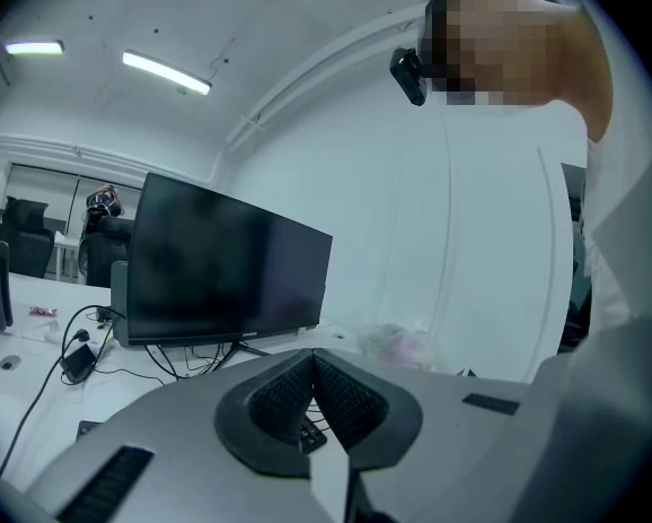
Q: Report the depth value at the spot at x=241, y=371. I need it in feet. Reply in plain English.
A: The camera is 0.2 ft from the spot at x=241, y=371.
Q: For this photo, is the spot at x=289, y=177 or the spot at x=181, y=156 closer to the camera? Reply in plain English.
A: Looks like the spot at x=289, y=177.
Q: Depth of the spot at x=181, y=149 from the viewer (feet)? Reply in plain English.
A: Looks like 6.3 ft.
Q: Can you measure the spot at x=199, y=134 to the spot at x=241, y=371 (feet)? Reply in plain English.
A: Somewhere around 11.9 ft.
Q: Which is nearer to the camera, would you say: the spot at x=205, y=150 or the spot at x=391, y=149? Reply in plain English.
A: The spot at x=391, y=149 is nearer.
